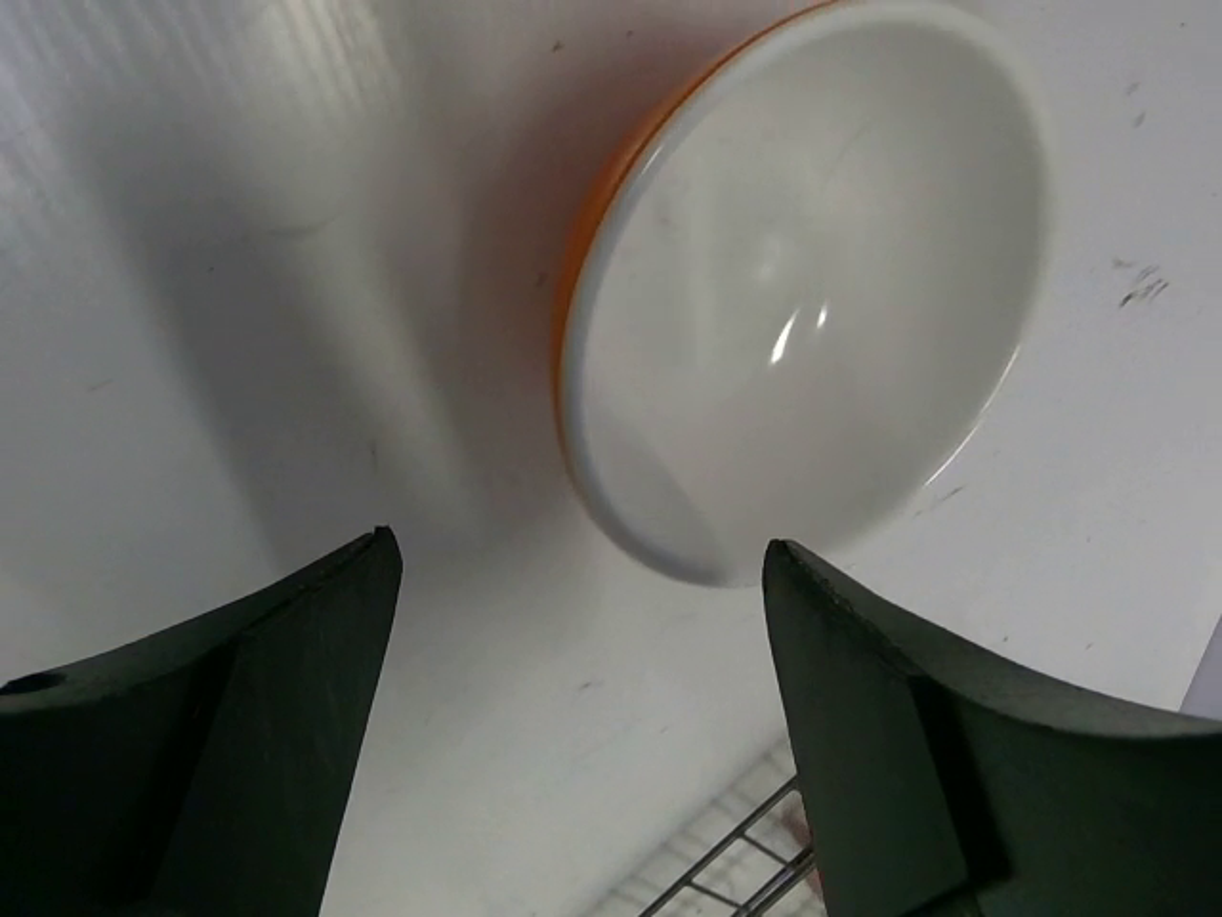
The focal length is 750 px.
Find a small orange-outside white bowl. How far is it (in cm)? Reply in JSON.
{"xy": [804, 272], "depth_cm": 18.7}
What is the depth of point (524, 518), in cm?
20.5
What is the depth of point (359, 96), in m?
0.140
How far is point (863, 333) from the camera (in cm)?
18.8
